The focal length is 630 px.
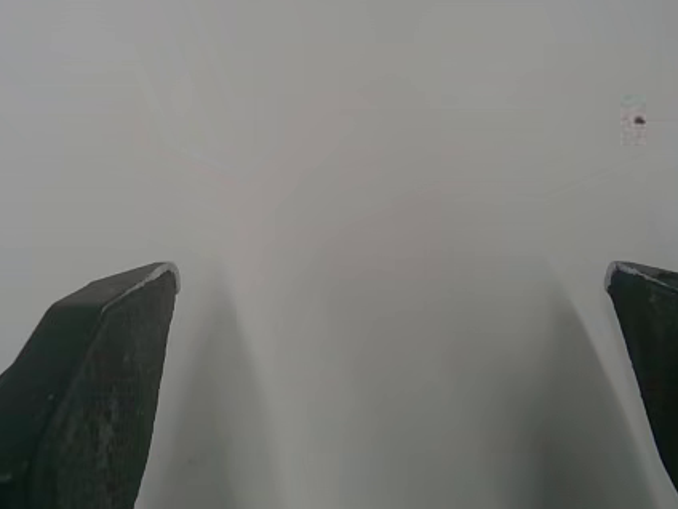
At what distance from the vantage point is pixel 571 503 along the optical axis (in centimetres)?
10.4

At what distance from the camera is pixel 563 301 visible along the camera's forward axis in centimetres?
11.7

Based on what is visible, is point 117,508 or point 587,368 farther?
point 587,368

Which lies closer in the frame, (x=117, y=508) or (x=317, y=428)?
(x=117, y=508)

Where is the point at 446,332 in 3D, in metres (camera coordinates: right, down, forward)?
(0.020, 0.014, 0.117)

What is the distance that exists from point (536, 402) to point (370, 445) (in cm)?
3.0

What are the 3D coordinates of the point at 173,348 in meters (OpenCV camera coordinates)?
(-0.031, 0.017, 0.119)

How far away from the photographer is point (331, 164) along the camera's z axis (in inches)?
5.15

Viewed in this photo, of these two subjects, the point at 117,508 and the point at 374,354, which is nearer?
the point at 117,508

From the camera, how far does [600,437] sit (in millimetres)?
108

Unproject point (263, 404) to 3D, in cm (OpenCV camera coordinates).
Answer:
(-1.3, 2.7, 11.5)

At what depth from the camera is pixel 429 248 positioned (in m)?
0.123

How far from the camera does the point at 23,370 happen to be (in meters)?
0.066

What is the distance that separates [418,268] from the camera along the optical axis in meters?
0.122

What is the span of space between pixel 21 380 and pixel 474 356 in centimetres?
7.6

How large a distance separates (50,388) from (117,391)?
0.53 inches

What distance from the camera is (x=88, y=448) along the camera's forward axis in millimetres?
67

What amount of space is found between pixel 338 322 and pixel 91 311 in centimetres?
5.5

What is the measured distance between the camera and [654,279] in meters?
0.086

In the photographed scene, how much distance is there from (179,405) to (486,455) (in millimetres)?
54
